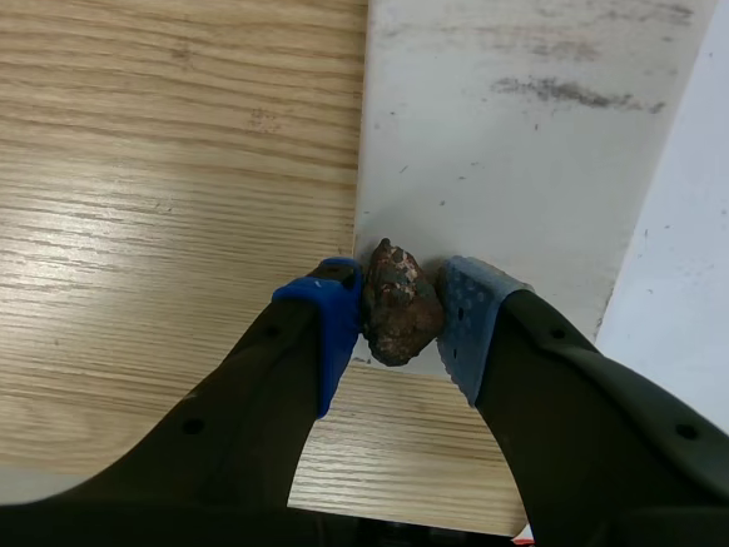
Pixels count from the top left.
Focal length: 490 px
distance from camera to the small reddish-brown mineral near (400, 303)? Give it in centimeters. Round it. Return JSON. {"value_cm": 12}
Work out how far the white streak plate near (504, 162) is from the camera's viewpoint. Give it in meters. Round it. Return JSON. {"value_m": 0.10}
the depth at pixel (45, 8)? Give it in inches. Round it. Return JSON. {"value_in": 4}
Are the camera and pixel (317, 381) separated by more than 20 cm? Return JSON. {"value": false}
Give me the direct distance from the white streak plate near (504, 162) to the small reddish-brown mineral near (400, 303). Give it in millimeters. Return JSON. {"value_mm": 42}
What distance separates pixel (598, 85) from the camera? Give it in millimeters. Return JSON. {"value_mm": 95}
